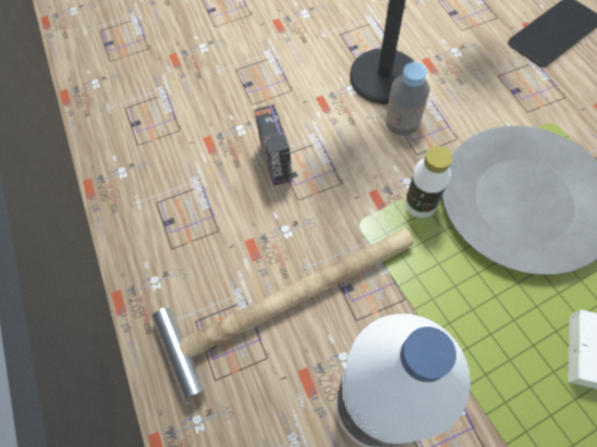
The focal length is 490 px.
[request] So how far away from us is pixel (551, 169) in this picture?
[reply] 0.689 meters.
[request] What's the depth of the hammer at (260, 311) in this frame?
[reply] 0.593 meters.
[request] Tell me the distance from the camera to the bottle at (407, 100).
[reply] 0.663 meters.
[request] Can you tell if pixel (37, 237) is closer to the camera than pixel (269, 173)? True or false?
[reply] True.
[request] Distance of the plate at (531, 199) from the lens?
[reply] 0.670 meters.
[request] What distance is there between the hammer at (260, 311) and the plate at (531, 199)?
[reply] 0.392 meters.
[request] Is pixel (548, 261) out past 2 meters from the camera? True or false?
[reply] False.
